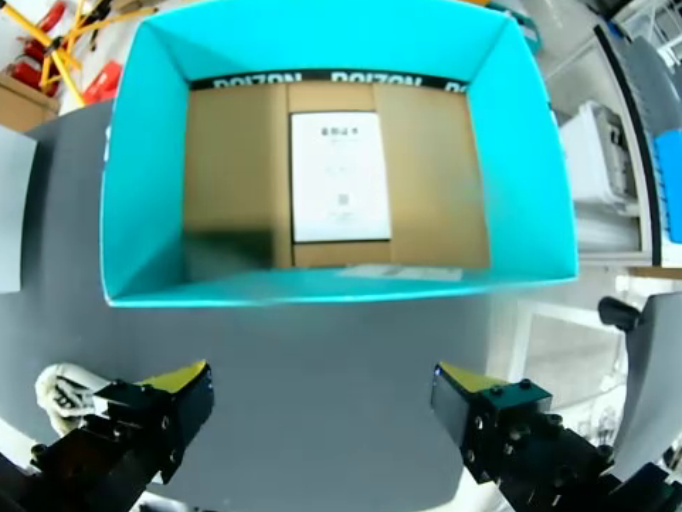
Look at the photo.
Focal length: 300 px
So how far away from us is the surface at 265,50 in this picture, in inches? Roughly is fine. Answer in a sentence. The estimated depth of the surface at 265,50 from the camera is 11 in.
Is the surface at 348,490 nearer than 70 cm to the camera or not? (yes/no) yes
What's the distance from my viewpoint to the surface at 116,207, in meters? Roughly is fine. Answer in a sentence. The distance from the camera to the surface at 116,207 is 0.20 m.
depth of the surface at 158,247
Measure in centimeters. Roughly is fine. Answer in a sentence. The distance between the lens and the surface at 158,247 is 27 cm.
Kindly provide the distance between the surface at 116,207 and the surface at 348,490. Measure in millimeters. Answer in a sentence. The straight-line distance between the surface at 116,207 and the surface at 348,490 is 459 mm.
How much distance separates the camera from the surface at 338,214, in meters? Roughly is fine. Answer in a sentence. From where the picture was taken, the surface at 338,214 is about 0.35 m away.
